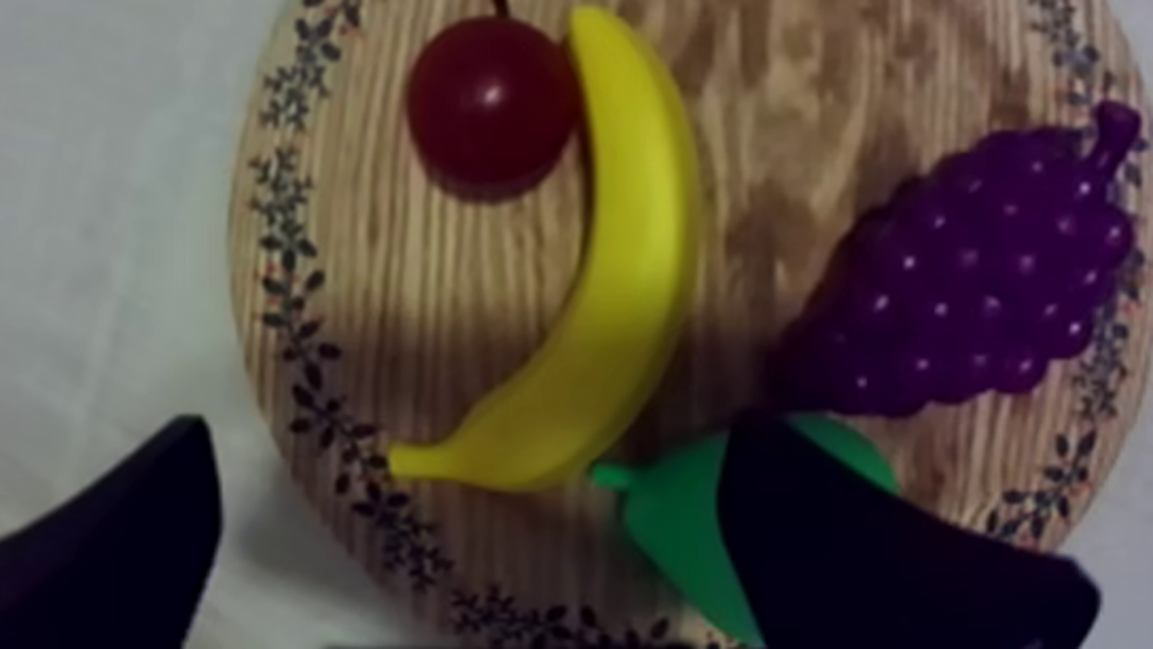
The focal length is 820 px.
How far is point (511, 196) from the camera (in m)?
0.26
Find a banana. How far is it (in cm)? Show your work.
Location: (545, 423)
Edge pixels: (495, 488), (668, 73)
Apparent size = √((668 − 495)² + (488 − 73)²) = 450 px
Actual size ≈ 13.6 cm
Depth = focal length × actual size ÷ apparent size = 820 × 13.6 ÷ 450 = 24.8 cm
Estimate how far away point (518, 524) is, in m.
0.27
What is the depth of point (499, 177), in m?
0.23
